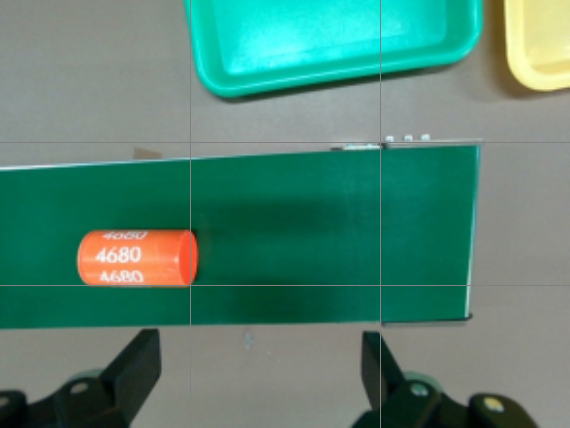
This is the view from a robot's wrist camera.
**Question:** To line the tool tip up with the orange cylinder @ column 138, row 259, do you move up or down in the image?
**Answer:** Up

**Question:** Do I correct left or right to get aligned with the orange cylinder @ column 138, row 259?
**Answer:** Left

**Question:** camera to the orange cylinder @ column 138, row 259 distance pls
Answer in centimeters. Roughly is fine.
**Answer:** 27 cm

